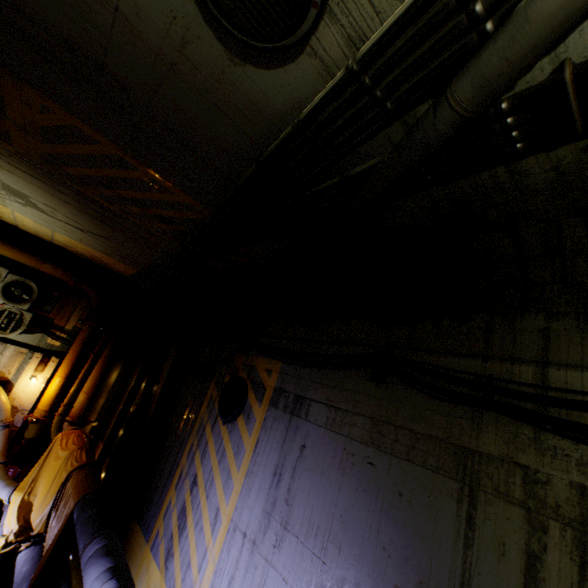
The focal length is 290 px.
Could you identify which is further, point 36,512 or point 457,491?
point 36,512

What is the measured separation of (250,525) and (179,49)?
515 cm

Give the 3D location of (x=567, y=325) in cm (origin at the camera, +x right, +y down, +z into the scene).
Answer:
(230, 27, 247)

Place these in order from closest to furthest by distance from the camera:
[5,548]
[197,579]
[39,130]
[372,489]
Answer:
[372,489]
[39,130]
[197,579]
[5,548]

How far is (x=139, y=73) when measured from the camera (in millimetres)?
2467

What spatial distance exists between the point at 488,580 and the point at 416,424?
3.76 ft

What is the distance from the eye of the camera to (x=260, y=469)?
419cm

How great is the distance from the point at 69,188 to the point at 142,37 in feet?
12.9

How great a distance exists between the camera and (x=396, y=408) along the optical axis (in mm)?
3189

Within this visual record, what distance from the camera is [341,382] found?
386 cm

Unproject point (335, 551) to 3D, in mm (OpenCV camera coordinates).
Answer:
(423, 2609, 2977)

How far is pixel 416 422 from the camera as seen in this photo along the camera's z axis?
2.98 metres

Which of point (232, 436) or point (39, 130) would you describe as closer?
point (39, 130)

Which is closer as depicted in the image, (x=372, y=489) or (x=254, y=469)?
(x=372, y=489)

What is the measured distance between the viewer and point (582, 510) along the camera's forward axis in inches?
78.0

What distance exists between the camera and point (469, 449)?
2.57 metres

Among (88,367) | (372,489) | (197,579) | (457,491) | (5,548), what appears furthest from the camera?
(88,367)

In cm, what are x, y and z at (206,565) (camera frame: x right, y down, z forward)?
(-123, 379, 411)

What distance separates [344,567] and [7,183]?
8.19 m

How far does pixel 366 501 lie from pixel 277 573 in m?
1.42

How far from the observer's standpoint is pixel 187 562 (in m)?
4.38

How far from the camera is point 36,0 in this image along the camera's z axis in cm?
217

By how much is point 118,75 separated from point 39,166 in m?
3.22
